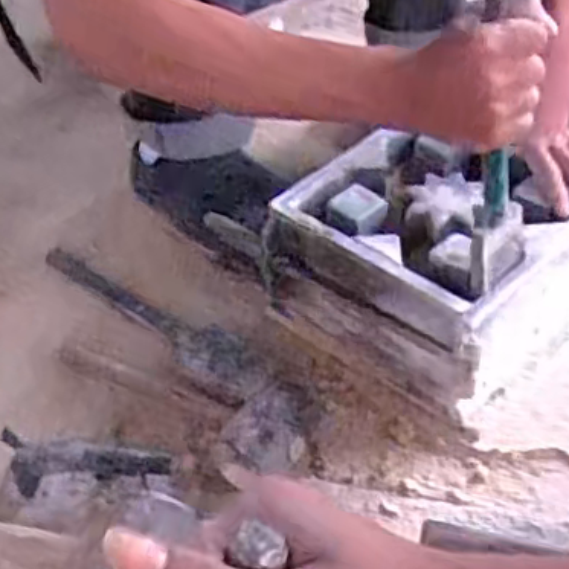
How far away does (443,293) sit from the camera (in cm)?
68.3

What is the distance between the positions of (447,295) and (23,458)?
36.6 cm

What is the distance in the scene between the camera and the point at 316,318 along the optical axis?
2.705ft

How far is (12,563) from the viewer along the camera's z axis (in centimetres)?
70.6

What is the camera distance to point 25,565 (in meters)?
0.699

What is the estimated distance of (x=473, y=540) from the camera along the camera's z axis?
59.5 centimetres

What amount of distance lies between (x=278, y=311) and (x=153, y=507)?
10.31 inches

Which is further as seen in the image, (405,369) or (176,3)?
(405,369)

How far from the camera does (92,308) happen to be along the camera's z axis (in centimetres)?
92.2

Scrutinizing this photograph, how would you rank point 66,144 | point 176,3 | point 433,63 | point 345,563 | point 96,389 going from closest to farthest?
point 345,563 < point 433,63 < point 176,3 < point 96,389 < point 66,144

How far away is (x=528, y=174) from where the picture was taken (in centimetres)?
76.8

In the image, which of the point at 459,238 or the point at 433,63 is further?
the point at 459,238

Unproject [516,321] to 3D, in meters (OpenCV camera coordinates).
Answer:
(0.209, 0.033, 0.799)

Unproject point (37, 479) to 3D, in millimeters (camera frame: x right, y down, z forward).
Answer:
(-206, 163, 746)

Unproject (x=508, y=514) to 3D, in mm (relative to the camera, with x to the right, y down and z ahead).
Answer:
(175, 180, 687)

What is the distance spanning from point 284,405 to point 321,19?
0.738 meters

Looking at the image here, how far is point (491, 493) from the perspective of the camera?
702 millimetres

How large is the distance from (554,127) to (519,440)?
0.899 feet

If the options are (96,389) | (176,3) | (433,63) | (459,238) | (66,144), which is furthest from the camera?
(66,144)

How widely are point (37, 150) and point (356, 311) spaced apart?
0.555 m

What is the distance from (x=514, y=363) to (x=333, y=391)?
16.2 cm

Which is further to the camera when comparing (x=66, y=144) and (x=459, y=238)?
(x=66, y=144)

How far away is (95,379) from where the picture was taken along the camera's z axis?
0.852 metres
